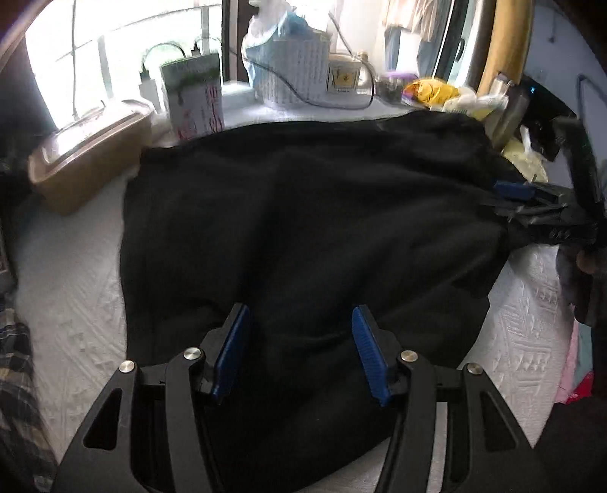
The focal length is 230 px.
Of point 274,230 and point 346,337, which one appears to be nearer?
point 346,337

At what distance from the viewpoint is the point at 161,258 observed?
4.92 inches

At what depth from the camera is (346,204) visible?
0.168m

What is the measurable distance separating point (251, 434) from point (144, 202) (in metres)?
0.176

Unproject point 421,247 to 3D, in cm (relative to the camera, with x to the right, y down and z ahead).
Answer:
(8.3, -0.1, 14.3)

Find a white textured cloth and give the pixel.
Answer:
[76,303]

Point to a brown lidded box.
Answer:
(87, 159)

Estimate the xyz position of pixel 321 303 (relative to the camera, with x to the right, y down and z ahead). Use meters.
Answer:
(0.011, 0.029, 0.122)

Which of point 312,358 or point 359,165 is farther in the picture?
point 359,165

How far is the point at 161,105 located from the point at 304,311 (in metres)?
0.333

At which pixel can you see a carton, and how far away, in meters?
(194,99), 0.196 meters

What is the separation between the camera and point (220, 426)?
0.081 m

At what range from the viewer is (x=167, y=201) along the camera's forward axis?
6.04 inches

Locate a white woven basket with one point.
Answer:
(292, 72)

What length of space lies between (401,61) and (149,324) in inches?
82.76

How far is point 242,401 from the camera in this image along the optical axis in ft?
0.300

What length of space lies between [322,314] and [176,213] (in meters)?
0.120

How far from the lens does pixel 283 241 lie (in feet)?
0.480

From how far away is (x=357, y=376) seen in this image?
0.330 feet

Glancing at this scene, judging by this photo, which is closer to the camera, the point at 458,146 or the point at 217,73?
the point at 217,73

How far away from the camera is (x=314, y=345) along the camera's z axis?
11.1cm
